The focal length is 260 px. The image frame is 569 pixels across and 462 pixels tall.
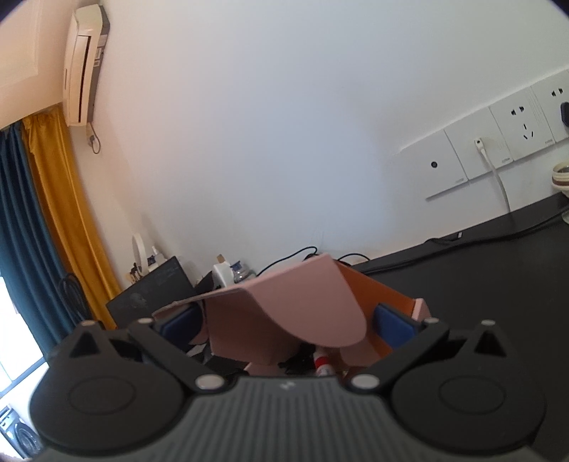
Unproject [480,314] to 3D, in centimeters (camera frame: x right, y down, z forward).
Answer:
(18.7, 7.0, 19.6)

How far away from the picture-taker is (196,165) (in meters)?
0.744

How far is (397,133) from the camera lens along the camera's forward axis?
37.3cm

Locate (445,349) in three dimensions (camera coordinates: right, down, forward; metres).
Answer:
(0.054, 0.036, 0.072)

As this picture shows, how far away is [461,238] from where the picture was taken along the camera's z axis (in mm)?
331

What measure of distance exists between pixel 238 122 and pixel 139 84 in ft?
1.864

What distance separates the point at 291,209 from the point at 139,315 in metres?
0.594

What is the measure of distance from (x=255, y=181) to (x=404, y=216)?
359 millimetres

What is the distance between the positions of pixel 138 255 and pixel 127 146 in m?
0.521

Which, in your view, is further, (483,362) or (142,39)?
(142,39)

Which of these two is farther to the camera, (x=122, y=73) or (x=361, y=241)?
(x=122, y=73)

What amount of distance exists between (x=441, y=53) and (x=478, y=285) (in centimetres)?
32.7

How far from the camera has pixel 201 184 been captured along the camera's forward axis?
774mm

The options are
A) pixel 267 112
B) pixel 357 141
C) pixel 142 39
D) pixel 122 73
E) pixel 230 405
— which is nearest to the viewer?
pixel 230 405

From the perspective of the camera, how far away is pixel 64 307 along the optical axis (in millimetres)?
1011

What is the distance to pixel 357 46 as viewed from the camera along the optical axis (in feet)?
1.094

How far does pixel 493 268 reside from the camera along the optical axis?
23.5cm

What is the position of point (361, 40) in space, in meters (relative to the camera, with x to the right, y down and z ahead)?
(0.124, -0.330, 0.323)

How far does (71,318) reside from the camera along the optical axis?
1013 millimetres

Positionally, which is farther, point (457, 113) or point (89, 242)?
point (89, 242)

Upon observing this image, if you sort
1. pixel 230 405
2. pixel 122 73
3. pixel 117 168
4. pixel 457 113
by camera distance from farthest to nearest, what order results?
pixel 117 168, pixel 122 73, pixel 457 113, pixel 230 405

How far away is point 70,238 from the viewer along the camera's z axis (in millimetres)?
1186

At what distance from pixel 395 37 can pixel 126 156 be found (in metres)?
1.220
